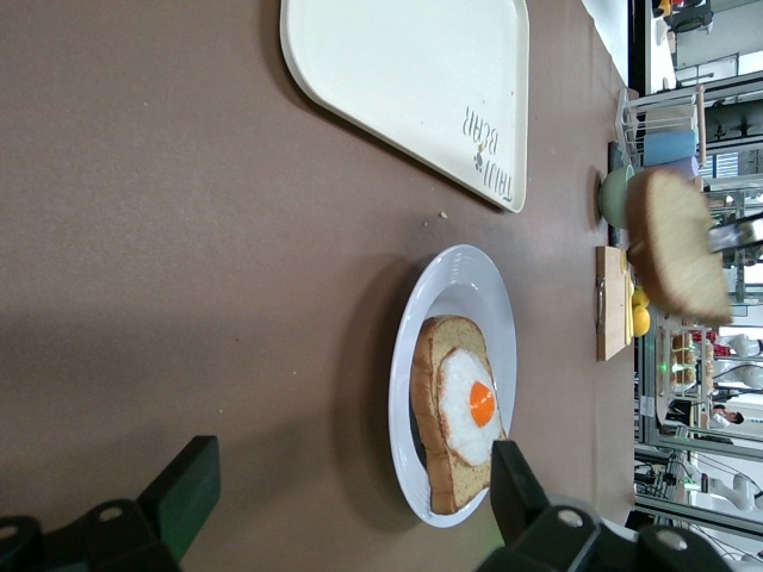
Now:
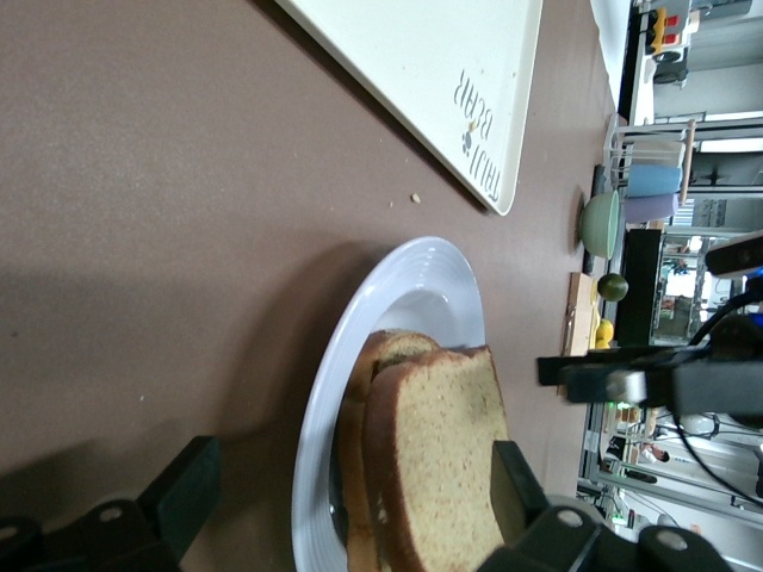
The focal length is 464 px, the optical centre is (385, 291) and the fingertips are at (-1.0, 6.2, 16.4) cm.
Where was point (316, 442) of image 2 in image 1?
[399, 397]
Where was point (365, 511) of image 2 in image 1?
[437, 443]
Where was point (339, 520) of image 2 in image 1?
[420, 451]
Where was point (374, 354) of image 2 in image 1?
[429, 334]
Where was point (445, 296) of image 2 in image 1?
[475, 286]
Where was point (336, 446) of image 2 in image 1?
[411, 399]
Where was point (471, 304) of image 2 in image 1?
[498, 291]
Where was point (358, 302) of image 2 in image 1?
[412, 301]
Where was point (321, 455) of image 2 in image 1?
[403, 404]
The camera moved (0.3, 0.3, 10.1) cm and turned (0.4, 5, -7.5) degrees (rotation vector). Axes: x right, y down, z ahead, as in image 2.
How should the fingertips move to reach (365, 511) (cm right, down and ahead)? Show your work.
In image 1: (437, 443)
Lens distortion: small
Without the rotation = (437, 443) rotated by (-0.4, -5, 7.5) degrees = (376, 449)
Parallax in y = 449 - 511 = -62 px
Pixels from centre = 449 - 291 = 158 px
Depth = (focal length * move down - pixels from centre * move ahead) / parallax = (464 * 0.3 - 158 * 10.1) / (-62) = (139.2 - 1595.8) / (-62) = -1456.6 / (-62) = 23.5 cm
Right of the camera: about -1.0 cm
Down from the camera: about 11.3 cm
Offset = (right, down, depth) - fingertips = (-1.0, 11.3, 23.5) - (-1.0, 6.2, 16.4) = (0.0, 5.1, 7.1) cm
Would closing now pinch that exact spot? no
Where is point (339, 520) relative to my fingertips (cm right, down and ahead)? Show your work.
In image 1: (420, 451)
Lens distortion: small
Without the rotation = (420, 451) rotated by (-0.4, -5, 7.5) degrees = (358, 455)
Parallax in y = 455 - 520 = -65 px
Pixels from centre = 455 - 291 = 164 px
Depth = (focal length * move down - pixels from centre * move ahead) / parallax = (464 * 0.3 - 164 * 10.1) / (-65) = (139.2 - 1656.4) / (-65) = -1517.2 / (-65) = 23.3 cm
Right of the camera: about -2.3 cm
Down from the camera: about 11.7 cm
Offset = (right, down, depth) - fingertips = (-2.3, 11.7, 23.3) - (-1.0, 6.2, 16.4) = (-1.3, 5.5, 6.9) cm
Would closing now pinch that exact spot? no
